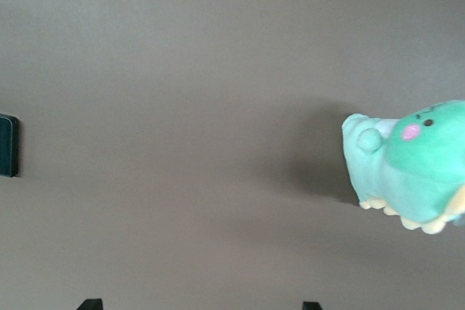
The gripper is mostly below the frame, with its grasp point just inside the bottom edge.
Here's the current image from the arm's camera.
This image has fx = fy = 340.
### How far are you from the green plush toy? Measure from the fingertips. Answer in centimetres.
25.9 cm

